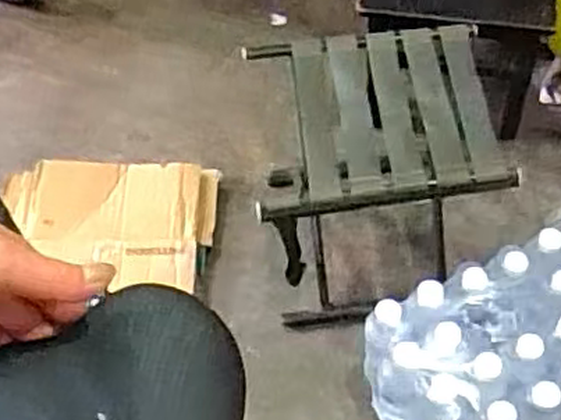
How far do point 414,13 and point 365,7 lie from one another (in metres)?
0.081

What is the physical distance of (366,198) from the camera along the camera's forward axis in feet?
3.298

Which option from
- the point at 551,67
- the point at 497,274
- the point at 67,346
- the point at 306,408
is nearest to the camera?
the point at 67,346

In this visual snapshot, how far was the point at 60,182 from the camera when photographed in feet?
4.608

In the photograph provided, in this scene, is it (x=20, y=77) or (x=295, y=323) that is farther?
(x=20, y=77)

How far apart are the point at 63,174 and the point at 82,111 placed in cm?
19.0

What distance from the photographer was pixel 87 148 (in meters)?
1.525

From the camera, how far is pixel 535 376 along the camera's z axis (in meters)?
1.017

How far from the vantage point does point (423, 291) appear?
1071 millimetres

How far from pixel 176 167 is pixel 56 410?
97.6cm

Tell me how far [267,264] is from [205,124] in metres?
0.311

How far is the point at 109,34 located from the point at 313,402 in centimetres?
90.3

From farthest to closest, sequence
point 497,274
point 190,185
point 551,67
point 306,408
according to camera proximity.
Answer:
point 551,67
point 190,185
point 306,408
point 497,274

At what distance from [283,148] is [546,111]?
0.503 m

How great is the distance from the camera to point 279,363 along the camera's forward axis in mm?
1255

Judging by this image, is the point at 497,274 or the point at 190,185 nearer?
the point at 497,274

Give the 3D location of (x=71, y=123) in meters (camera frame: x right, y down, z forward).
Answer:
(-0.386, -0.163, 1.557)

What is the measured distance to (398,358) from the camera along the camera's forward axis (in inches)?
40.31

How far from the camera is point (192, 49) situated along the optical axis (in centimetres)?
162.0

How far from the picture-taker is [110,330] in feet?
1.520

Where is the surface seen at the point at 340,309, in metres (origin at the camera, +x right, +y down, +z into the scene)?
(0.097, 0.159, 1.288)

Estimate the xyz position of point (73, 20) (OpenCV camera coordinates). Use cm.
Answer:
(-41.7, -38.6, 168.5)

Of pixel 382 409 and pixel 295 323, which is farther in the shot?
pixel 295 323
